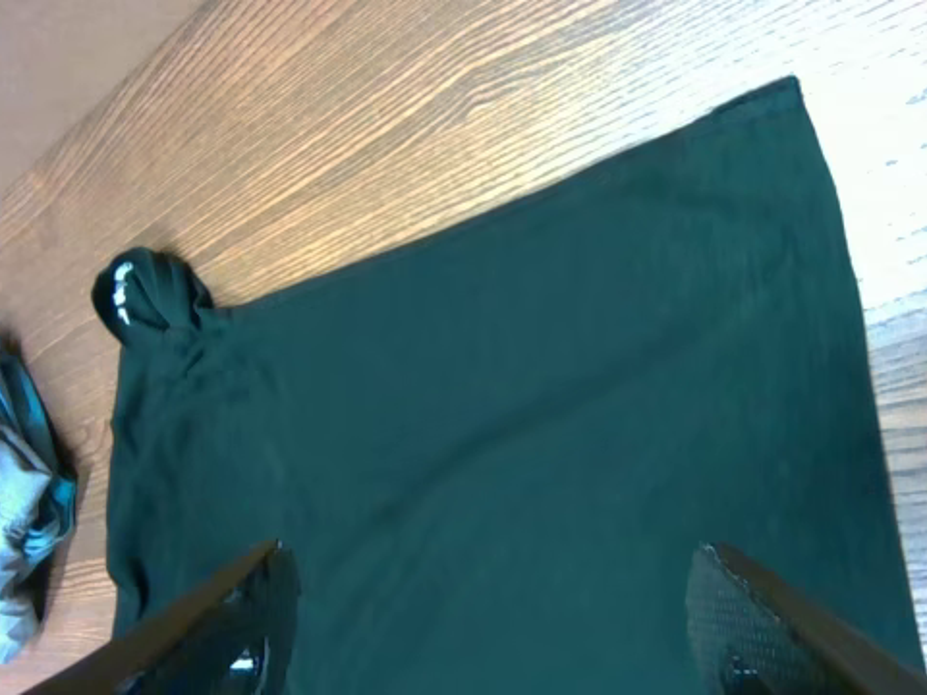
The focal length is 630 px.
To line the gripper up with the fabric at pixel (549, 398), it needs to move 3.0 centimetres to the right.
Moving straight along its axis, the tool tip reaches the level of the fabric at pixel (549, 398) after 22.4 centimetres.
